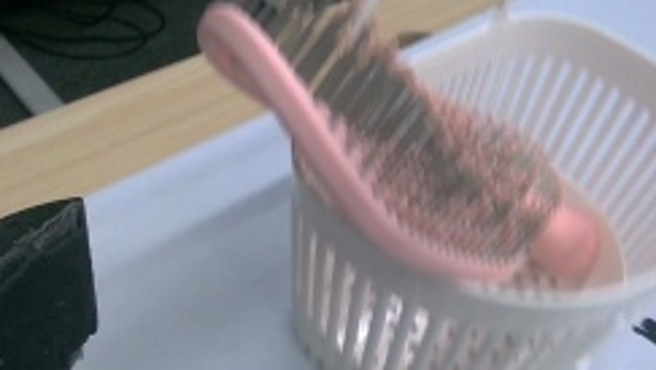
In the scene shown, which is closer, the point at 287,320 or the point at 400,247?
the point at 400,247

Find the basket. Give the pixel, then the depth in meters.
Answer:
[511,303], 0.147 meters

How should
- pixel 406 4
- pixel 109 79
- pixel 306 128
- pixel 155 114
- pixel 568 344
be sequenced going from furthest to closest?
1. pixel 109 79
2. pixel 406 4
3. pixel 155 114
4. pixel 568 344
5. pixel 306 128

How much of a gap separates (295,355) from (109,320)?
0.258 feet

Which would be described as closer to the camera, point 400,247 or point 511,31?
point 400,247

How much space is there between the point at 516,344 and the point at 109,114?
28.4cm

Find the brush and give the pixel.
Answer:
(390, 168)

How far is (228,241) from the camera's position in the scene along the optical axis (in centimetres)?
27.5

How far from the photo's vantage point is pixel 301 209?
181mm

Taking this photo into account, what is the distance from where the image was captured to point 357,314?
0.183m

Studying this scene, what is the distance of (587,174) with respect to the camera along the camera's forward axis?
269mm

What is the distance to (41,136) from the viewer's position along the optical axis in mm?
340

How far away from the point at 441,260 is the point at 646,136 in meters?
0.150

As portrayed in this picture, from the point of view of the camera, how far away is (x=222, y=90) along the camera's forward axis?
1.263 feet

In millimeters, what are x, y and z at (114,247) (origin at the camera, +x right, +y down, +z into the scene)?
(-98, 28, 268)

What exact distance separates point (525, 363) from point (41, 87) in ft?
4.531

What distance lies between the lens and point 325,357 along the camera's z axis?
0.219 metres

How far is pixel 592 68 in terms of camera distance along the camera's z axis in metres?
0.253

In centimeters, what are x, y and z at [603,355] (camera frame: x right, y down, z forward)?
(11.9, 7.4, 25.3)
